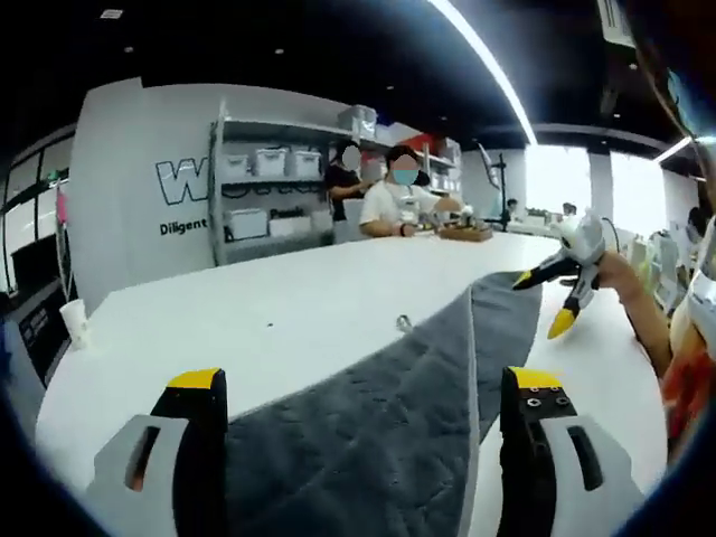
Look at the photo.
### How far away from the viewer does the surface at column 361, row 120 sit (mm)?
2559 mm

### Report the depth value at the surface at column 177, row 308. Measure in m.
0.411 m

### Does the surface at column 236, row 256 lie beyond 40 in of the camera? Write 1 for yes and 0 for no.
1

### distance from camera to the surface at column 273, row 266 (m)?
0.766 m

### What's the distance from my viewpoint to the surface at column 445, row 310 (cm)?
39.7 cm

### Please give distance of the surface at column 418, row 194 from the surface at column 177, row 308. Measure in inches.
64.2 in

